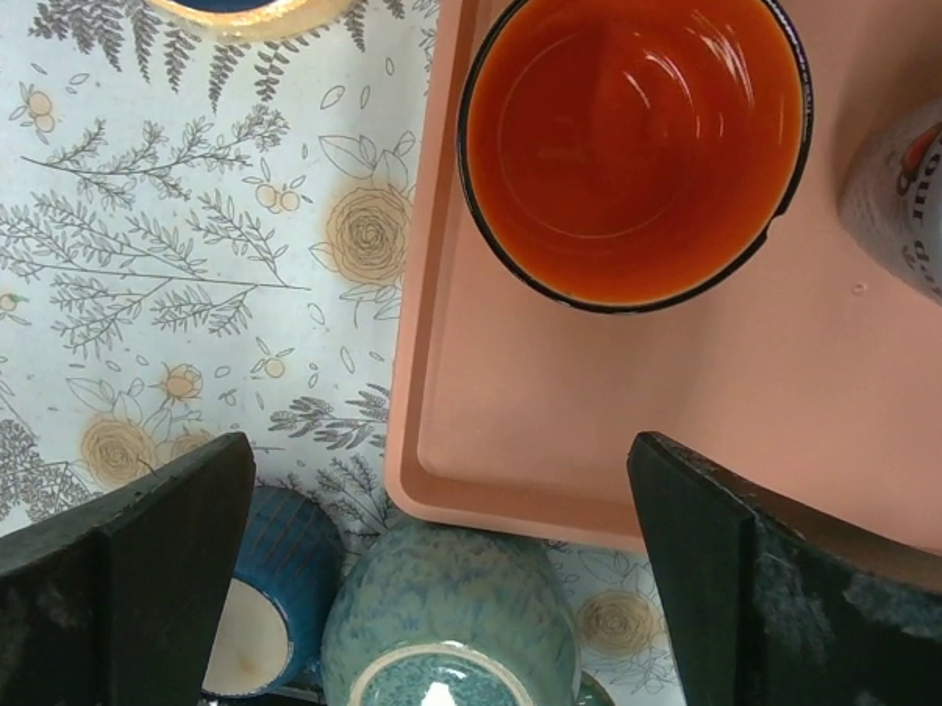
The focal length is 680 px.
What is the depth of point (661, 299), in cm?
18.0
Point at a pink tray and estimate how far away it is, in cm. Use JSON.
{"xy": [908, 417], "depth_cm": 26.7}
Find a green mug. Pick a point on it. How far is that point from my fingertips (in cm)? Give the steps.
Where the fingertips would meet: at (440, 445), depth ≈ 14.9 cm
Green mug: at (449, 636), depth ≈ 24.3 cm
Ahead = object depth - fingertip depth = 24.3 - 14.9 = 9.4 cm
Right of the fingertips ≈ 0.3 cm
Down from the fingertips ≈ 8.1 cm
Distance = √(ahead² + right² + down²) = √(9.4² + 0.3² + 8.1²) = 12.4 cm
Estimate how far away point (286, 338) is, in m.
0.305
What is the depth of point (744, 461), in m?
0.280
